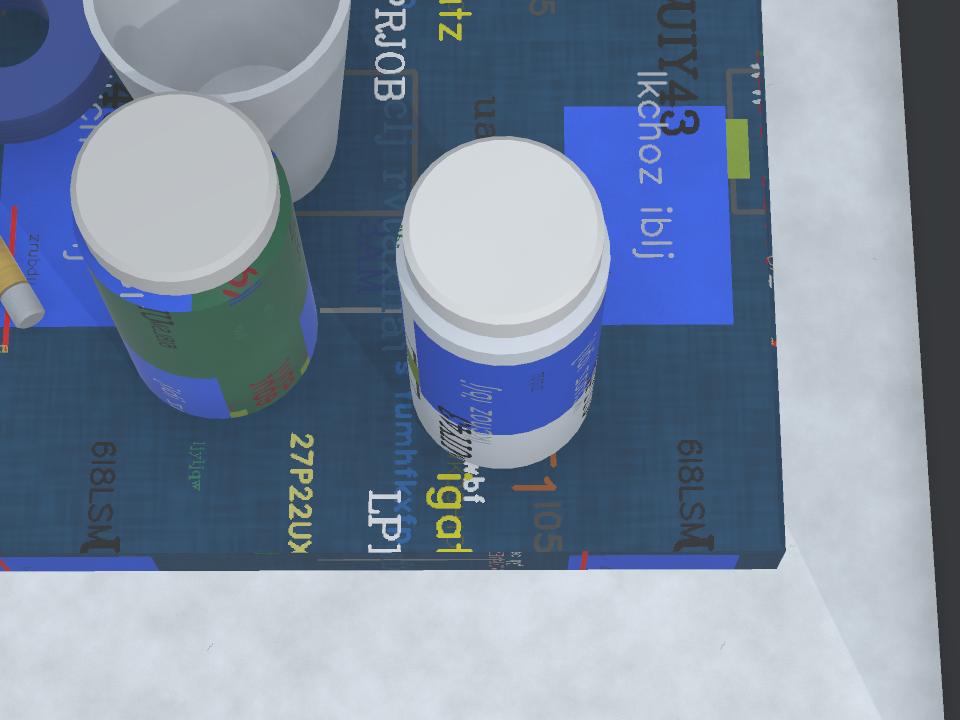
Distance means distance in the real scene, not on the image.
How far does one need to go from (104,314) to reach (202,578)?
3.015ft

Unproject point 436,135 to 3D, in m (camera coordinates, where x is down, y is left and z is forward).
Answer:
(-0.077, 0.015, 0.788)

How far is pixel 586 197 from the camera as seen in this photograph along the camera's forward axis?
0.62 m

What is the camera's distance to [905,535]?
1674mm

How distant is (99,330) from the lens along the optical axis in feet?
2.52

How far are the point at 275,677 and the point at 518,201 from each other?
106.6 centimetres

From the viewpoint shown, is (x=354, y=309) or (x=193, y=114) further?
(x=354, y=309)

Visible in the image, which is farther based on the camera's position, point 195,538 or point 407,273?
point 195,538

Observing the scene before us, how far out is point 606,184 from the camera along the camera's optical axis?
0.78m

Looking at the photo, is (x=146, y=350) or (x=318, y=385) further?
(x=318, y=385)

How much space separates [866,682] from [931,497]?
0.478ft

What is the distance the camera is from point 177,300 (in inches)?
25.55

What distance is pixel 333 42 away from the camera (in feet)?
2.21

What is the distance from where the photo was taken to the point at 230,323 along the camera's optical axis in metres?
0.67

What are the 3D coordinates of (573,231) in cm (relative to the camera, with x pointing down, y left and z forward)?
(-3.5, -2.5, 62.2)

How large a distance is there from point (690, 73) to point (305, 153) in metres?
0.14

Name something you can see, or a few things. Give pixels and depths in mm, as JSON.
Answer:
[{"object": "jar", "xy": [196, 252], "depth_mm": 635}]

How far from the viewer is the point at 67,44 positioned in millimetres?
779
